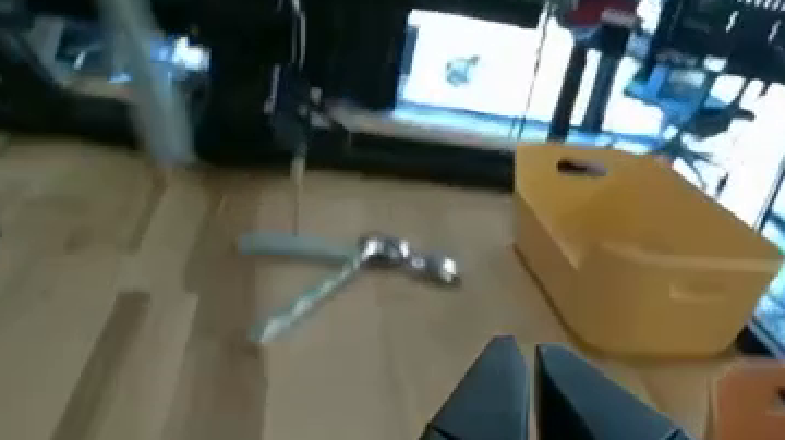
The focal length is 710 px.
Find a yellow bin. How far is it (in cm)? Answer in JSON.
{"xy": [655, 269], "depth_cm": 41.8}
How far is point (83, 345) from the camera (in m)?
0.362
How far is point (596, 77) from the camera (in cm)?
356.2
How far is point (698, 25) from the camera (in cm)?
224.6
